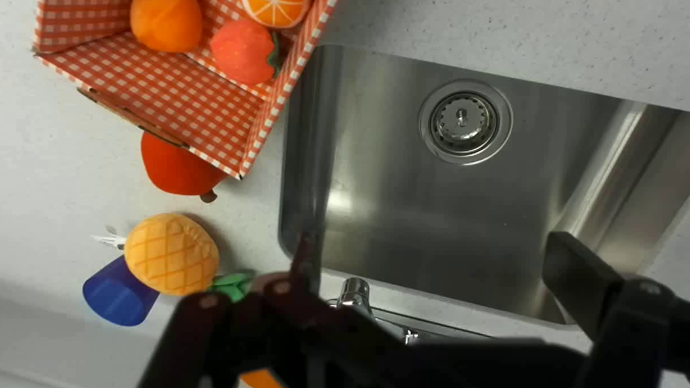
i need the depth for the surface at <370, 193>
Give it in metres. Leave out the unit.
0.537

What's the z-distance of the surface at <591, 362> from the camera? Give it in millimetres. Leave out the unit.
78

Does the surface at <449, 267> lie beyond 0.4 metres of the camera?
yes

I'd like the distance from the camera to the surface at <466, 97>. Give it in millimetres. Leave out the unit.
527

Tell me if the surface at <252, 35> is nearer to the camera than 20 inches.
yes

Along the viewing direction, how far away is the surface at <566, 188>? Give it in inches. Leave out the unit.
20.1

